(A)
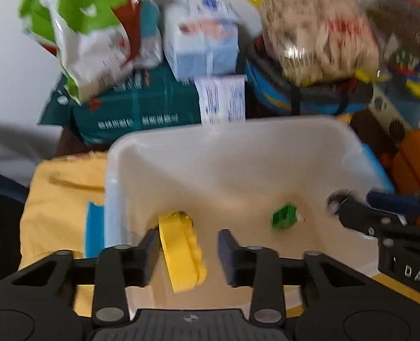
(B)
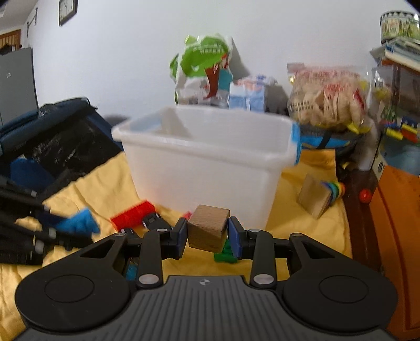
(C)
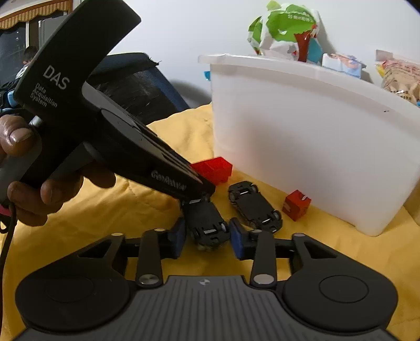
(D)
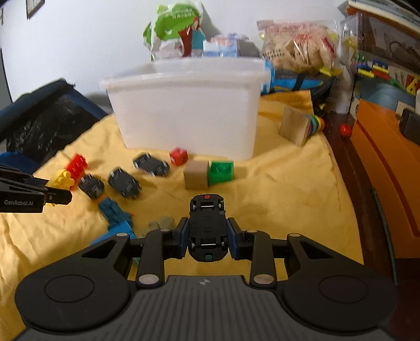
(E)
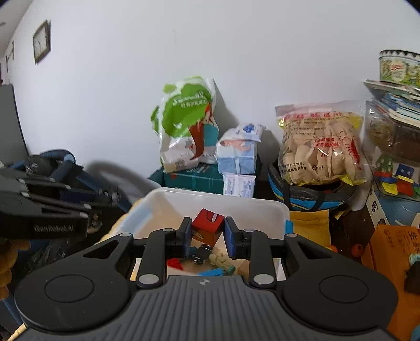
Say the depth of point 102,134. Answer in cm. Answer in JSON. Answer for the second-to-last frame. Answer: {"value_cm": 40.4}
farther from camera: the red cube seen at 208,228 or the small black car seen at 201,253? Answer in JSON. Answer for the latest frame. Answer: {"value": "small black car"}
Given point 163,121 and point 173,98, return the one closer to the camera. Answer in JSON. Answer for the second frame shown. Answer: {"value": "point 163,121"}
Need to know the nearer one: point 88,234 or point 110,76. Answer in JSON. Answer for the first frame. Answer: {"value": "point 88,234"}
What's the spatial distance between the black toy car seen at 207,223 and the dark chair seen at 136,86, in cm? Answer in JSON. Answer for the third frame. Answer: {"value_cm": 90.4}
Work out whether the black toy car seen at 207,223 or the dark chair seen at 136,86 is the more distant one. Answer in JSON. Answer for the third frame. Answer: {"value": "dark chair"}
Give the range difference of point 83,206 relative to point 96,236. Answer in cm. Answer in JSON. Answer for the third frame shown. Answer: {"value_cm": 3.1}
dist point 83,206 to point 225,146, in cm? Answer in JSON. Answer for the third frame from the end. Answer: {"value_cm": 18.5}
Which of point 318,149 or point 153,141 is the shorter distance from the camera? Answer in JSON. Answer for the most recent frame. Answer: {"value": "point 318,149"}
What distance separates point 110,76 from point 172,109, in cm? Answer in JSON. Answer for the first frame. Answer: {"value_cm": 11.3}
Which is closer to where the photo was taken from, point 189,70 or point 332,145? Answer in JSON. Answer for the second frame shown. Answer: {"value": "point 332,145"}
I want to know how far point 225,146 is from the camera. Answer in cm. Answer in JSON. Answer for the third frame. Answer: {"value_cm": 23.8}
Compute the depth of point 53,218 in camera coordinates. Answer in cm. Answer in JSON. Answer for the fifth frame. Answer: {"value_cm": 9.5}
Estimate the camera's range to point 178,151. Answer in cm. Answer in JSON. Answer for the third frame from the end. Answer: {"value_cm": 28.2}
